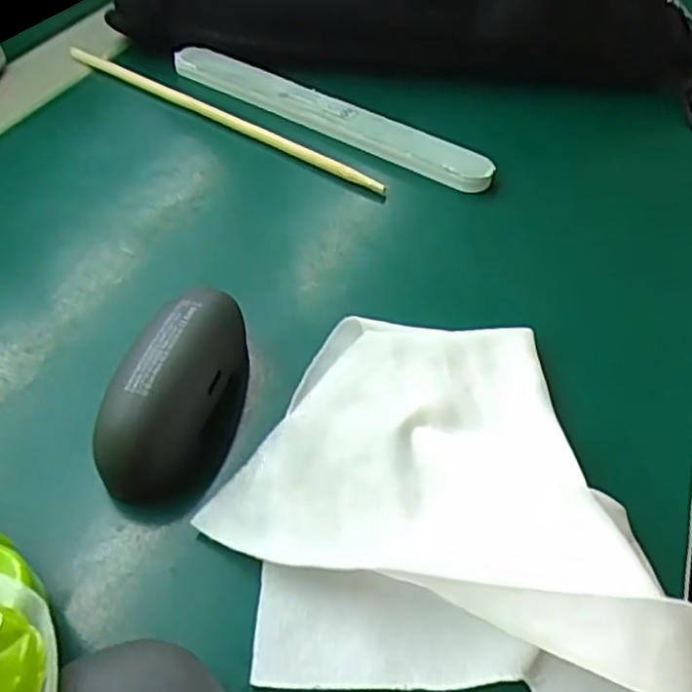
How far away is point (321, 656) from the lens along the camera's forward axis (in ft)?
0.529

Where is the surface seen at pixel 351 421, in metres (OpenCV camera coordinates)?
(0.002, 0.022, 0.201)

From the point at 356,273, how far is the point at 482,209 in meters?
0.062

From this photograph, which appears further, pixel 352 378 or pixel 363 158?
pixel 363 158

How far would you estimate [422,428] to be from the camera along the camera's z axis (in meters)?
0.196

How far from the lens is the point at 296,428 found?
19.9cm

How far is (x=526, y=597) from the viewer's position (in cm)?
14.6

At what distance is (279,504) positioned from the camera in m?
0.183

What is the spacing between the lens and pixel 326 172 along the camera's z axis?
11.48 inches

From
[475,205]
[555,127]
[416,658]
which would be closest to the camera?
[416,658]

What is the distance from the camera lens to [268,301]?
26.0 cm

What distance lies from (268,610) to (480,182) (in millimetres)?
192

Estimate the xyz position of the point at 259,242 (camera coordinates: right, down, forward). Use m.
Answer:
(-0.034, -0.041, 0.271)

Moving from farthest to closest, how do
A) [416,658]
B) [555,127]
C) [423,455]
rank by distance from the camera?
[555,127], [423,455], [416,658]

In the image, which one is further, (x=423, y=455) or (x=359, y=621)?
(x=423, y=455)

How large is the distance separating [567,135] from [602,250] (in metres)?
0.080

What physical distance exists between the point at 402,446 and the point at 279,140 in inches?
6.63

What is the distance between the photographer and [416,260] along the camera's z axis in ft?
0.856

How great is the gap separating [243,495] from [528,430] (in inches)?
3.26

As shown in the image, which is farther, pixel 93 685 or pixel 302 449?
pixel 302 449

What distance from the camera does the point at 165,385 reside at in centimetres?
18.1

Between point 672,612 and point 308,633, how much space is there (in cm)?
8.2

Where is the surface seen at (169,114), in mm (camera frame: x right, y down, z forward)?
(-83, -109, 320)
